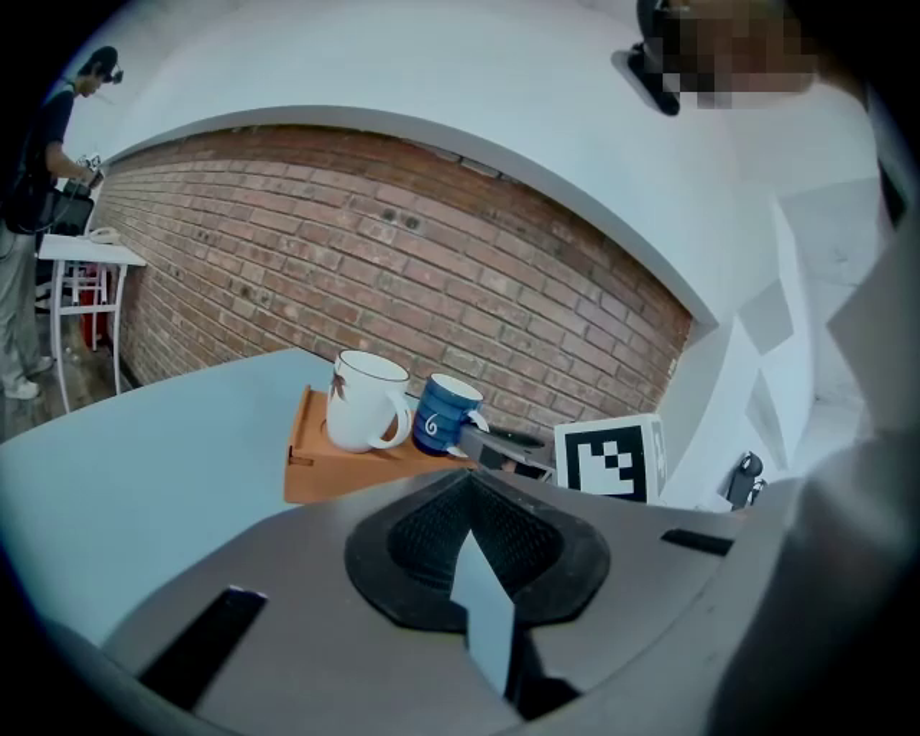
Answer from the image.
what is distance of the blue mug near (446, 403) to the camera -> roughly 0.235 metres
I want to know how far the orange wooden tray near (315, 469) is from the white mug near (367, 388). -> roughly 0.094 metres
